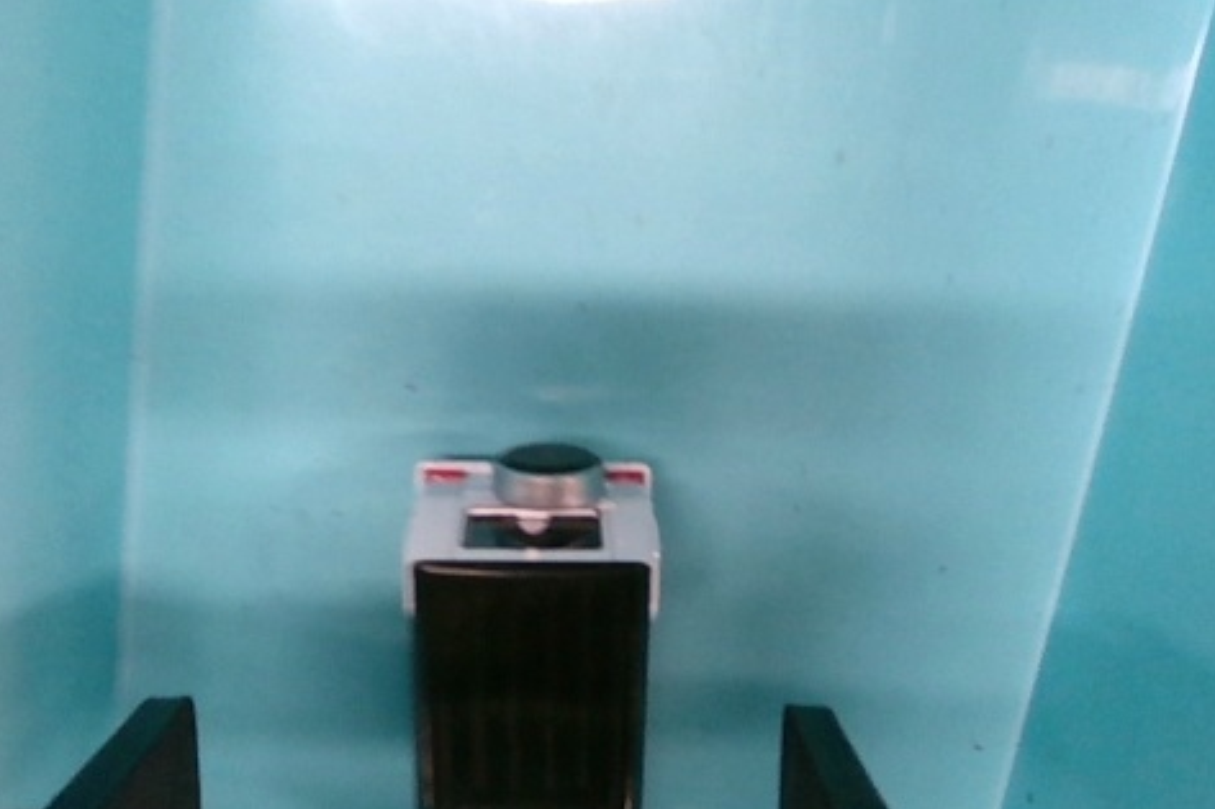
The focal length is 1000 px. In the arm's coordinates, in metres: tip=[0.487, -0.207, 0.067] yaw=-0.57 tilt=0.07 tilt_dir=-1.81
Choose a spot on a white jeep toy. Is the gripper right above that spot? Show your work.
White jeep toy: pixel (527, 715)
Where the gripper would land: (500, 693)
Gap right in the image ≈ 0.005 m
Gap up in the image ≈ -0.004 m
Image right, in the arm's axes = (cos(yaw), sin(yaw)) = (cos(-0.57), sin(-0.57)) = (0.842, -0.540)
Image up, in the arm's axes = (-sin(yaw), cos(yaw)) = (0.540, 0.842)
Move = gap right × image right + gap up × image up = 0.005 × (0.842, -0.540) + (-0.004) × (0.540, 0.842) = (0.002, -0.006) m
Goal = tip + move = (0.487, -0.207) + (0.002, -0.006) = (0.489, -0.213) m
Length of the move = √(0.002² + (-0.006)²) = 0.006 m
Lined up (within 0.02 m)? 0.006 < 0.02, so yes
